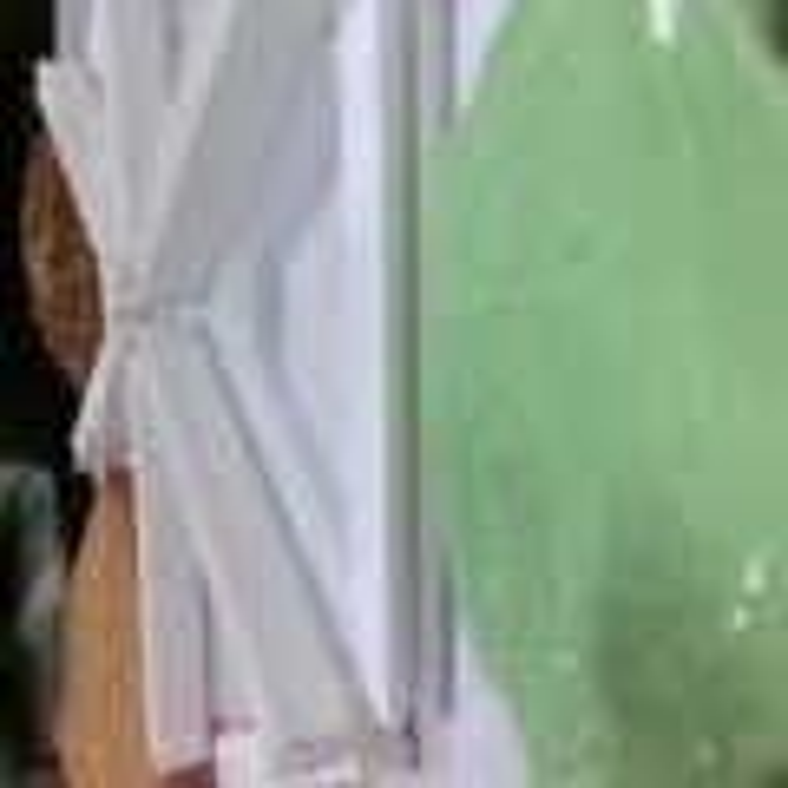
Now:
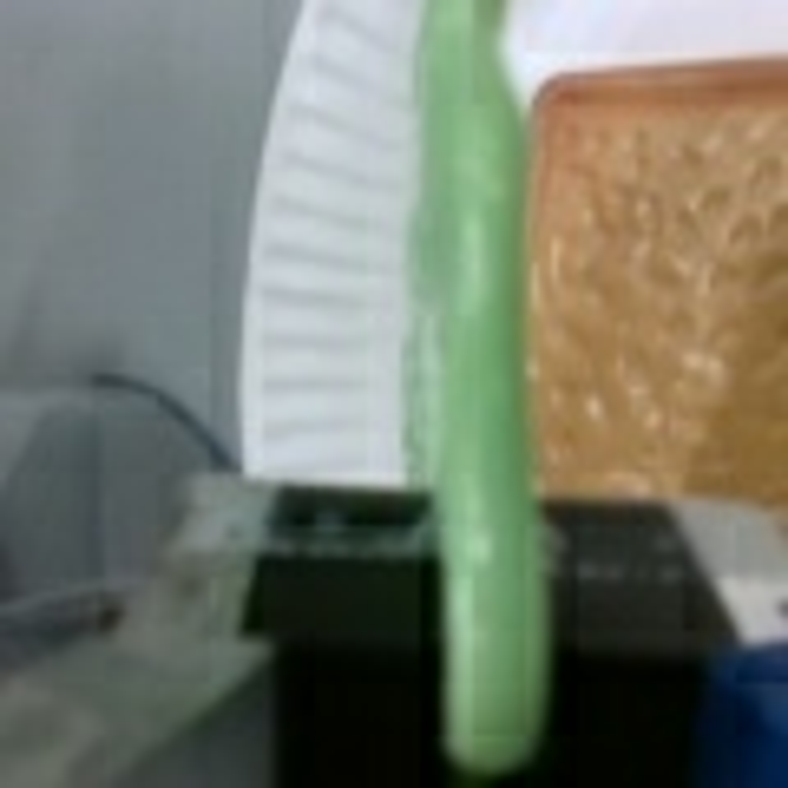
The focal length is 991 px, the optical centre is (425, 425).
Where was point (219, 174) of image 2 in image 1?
out of view
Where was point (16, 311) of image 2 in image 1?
out of view
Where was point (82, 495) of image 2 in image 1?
out of view
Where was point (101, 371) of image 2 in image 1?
out of view
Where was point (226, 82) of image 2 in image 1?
out of view
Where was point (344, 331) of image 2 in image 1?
out of view
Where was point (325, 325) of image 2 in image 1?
out of view
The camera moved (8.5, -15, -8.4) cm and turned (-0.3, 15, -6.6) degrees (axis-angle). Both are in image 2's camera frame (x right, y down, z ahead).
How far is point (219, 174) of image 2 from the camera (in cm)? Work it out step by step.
Same point in image 1: out of view, so can't triangulate
Depth by eye ≈ 25.8 cm
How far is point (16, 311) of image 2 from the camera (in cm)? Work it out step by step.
Same point in image 1: out of view, so can't triangulate
Depth by eye ≈ 33.9 cm
